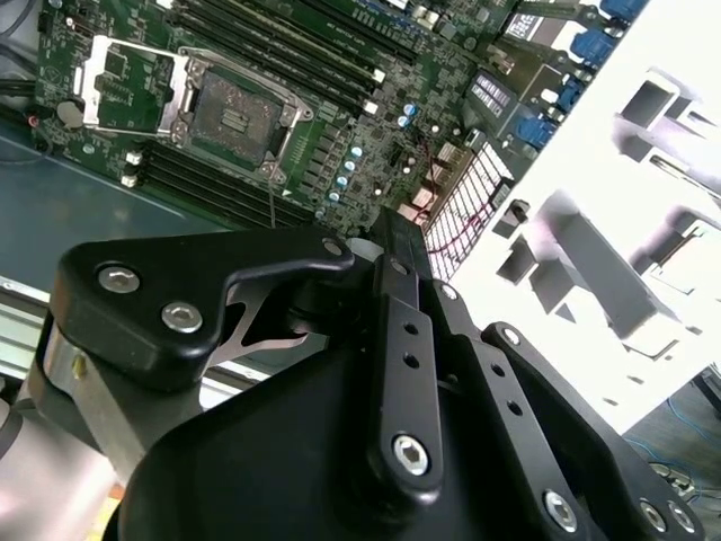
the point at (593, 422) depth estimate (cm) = 9.3
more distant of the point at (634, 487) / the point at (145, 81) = point at (145, 81)
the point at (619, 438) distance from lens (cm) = 9.1
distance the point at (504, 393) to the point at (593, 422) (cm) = 2.4
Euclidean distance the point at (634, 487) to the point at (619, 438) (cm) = 1.4
